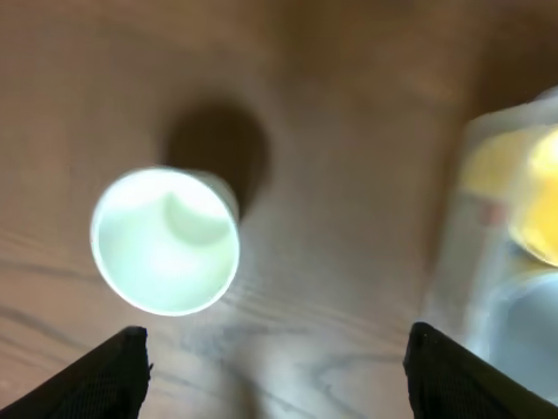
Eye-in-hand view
**Question:** From the tips of the fingers, how far forward along the approach axis is the container at (469, 233)? (in centimetres) Answer in JSON.
**Answer:** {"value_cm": 15.7}

**Question:** Side offset from my fingertips to the container at (469, 233)? (in centimetres) Answer in JSON. Positive means right.
**Answer:** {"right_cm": 13.8}

